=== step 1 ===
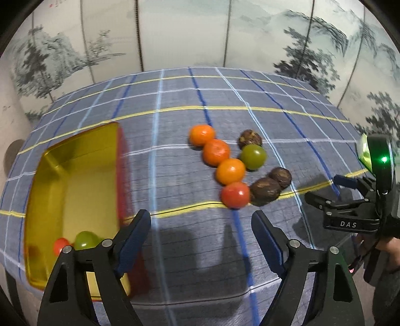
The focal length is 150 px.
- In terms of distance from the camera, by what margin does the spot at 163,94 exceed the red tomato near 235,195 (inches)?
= 7.3
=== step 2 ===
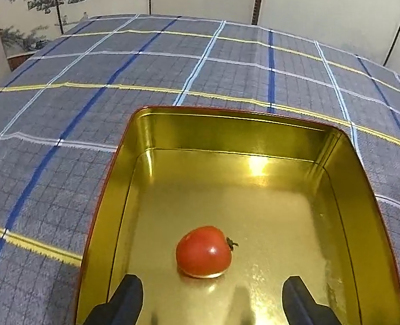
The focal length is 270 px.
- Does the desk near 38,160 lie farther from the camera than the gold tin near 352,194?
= Yes
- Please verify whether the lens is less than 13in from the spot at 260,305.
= Yes
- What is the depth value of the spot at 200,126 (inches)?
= 8.4
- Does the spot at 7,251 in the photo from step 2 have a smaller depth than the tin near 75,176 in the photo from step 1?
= Yes
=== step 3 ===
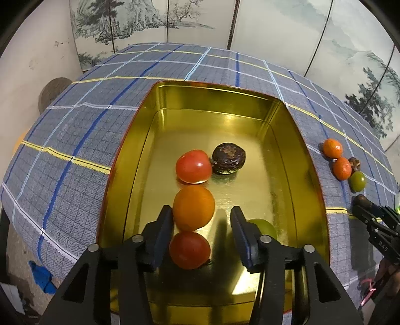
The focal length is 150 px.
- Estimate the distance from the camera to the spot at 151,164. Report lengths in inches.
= 6.4
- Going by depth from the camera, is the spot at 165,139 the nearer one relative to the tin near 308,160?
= No
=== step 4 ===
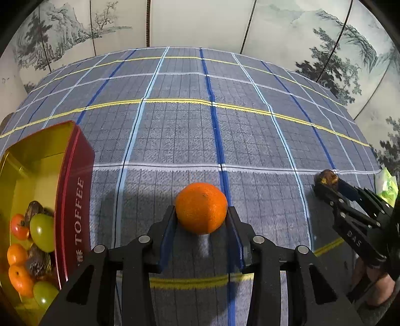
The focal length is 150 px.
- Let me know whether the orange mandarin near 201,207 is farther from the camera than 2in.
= Yes
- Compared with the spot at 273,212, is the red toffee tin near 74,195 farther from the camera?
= No
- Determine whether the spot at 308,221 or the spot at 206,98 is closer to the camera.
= spot at 308,221
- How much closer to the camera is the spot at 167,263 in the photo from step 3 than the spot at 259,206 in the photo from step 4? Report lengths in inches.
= 1.2
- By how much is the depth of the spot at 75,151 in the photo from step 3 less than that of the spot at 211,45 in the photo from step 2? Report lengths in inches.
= 10.3
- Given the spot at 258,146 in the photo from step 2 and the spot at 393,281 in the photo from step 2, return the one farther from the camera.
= spot at 258,146 in the photo from step 2
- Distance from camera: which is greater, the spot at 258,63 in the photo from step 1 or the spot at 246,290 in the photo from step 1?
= spot at 258,63 in the photo from step 1
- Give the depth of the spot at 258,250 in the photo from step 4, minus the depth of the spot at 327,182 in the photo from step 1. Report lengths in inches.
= -5.6
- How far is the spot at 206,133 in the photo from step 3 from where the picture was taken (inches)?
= 7.5
